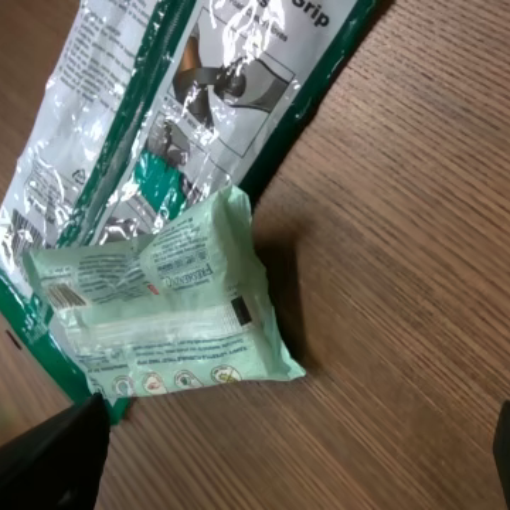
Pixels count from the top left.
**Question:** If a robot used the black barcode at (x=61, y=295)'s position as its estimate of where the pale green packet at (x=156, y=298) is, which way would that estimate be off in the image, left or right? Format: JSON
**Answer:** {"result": "left"}

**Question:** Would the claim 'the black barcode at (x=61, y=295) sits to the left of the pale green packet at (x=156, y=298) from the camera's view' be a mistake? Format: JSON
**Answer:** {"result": "no"}

